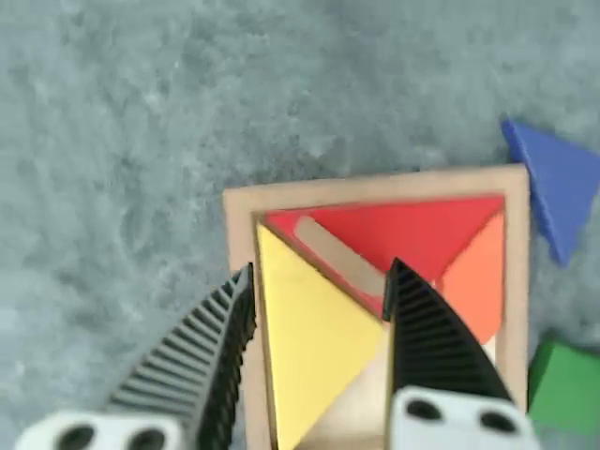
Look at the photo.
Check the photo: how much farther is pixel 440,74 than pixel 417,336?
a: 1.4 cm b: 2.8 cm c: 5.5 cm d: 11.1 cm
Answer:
c
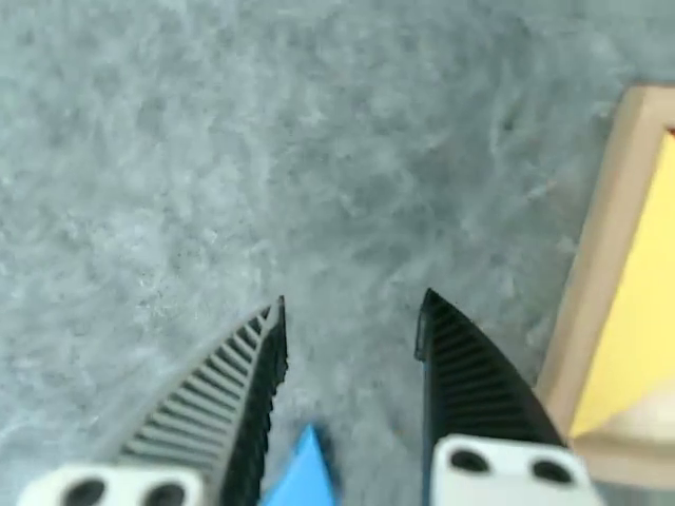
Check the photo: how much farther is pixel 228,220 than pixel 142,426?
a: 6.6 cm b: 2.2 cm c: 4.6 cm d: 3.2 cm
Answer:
c
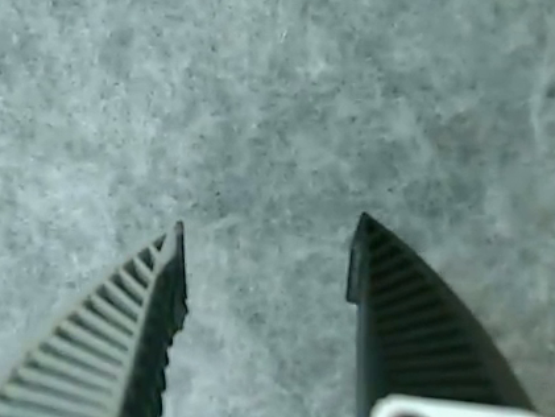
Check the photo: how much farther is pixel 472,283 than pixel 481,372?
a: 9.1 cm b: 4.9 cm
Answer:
b
